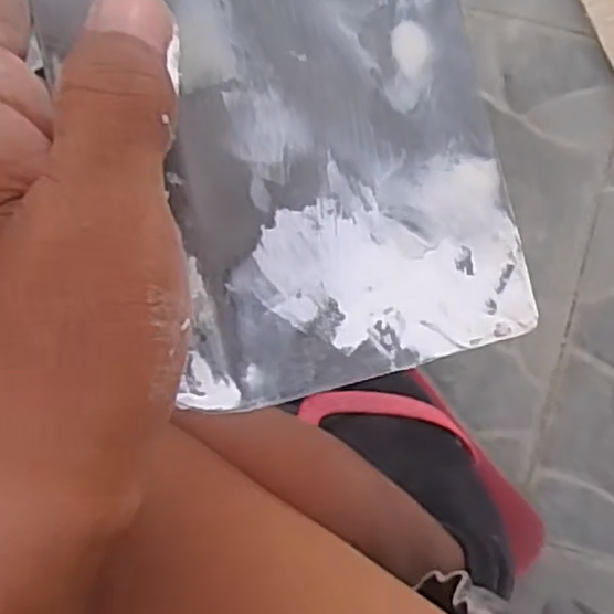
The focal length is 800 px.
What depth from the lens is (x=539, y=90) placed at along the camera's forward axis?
1.982 ft

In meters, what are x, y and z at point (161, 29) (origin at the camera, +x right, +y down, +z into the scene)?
(-0.031, -0.060, 0.174)

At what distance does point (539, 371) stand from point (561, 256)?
9.0 centimetres

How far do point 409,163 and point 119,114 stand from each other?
0.07 metres

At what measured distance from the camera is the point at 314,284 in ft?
0.60

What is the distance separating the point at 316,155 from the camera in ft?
0.60

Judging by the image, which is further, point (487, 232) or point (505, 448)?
point (505, 448)

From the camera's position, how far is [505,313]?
0.618 feet

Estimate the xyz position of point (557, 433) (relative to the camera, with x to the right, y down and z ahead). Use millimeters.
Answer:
(189, 96, 594)

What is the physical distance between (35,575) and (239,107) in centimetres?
10.1

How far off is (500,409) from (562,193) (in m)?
0.17

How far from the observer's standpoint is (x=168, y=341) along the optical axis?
0.15 metres

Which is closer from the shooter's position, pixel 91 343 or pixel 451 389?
pixel 91 343

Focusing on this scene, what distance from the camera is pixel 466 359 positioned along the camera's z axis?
1.952 ft

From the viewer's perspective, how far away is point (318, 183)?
0.602ft

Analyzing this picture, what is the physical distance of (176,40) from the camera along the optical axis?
0.17 m

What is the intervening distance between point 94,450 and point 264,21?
99 millimetres

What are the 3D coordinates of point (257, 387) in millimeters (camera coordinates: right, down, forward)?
(-10, 17, 181)

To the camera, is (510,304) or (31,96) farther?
(510,304)

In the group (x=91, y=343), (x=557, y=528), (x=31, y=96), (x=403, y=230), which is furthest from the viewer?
(x=557, y=528)

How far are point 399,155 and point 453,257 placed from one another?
27 mm

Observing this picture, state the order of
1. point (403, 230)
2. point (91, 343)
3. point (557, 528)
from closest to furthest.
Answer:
point (91, 343) < point (403, 230) < point (557, 528)

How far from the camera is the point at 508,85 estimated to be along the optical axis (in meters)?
0.62
